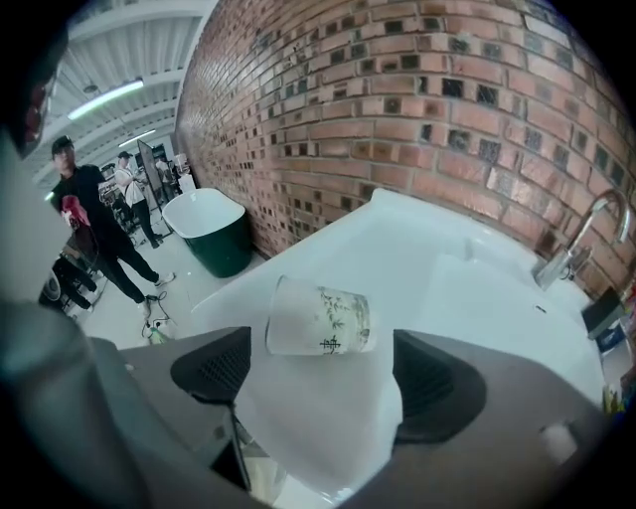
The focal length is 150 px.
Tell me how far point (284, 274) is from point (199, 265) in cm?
175.5

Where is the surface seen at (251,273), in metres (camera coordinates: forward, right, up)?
(0.195, -0.091, -0.026)

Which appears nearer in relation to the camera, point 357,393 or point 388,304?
point 357,393

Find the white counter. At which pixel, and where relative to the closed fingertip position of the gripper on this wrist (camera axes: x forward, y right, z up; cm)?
(437, 249), offset (16.1, 25.6, 6.5)

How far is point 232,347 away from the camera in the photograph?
61 mm

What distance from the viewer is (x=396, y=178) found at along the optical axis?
0.36 metres

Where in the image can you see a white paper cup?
[321, 319]

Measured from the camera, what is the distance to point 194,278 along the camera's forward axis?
1.28 metres

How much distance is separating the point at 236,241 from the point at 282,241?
1.374ft

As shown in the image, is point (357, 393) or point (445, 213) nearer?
point (357, 393)

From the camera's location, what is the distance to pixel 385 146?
334 millimetres

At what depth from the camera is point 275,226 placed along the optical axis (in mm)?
980

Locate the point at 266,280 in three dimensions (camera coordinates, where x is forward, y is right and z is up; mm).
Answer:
(191, -68, -34)

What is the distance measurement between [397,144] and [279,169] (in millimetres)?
546

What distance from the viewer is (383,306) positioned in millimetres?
187

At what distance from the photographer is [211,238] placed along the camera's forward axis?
3.047ft

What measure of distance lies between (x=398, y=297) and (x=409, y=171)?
330 mm

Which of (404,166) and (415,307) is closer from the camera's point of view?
(415,307)

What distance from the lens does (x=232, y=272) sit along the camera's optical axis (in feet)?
4.12
